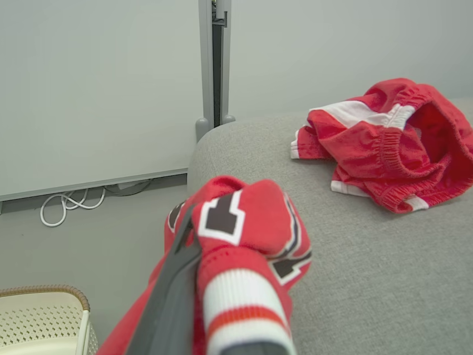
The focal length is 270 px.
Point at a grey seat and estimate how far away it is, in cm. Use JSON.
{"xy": [429, 294], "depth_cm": 20.6}
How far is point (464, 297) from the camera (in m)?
0.201
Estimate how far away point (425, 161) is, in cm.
24.8
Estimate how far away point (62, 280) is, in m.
0.653
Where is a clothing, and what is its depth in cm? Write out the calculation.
Location: (400, 139)
Edge pixels: (371, 198), (412, 82)
Apparent size = sqrt((412 - 371)^2 + (198 - 82)^2) = 123 px
Real size: about 11.0 cm
Depth = focal length * real size / apparent size = 270 * 11.0 / 123 = 24.1 cm
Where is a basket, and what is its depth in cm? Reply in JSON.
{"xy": [1, 345], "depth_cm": 50.1}
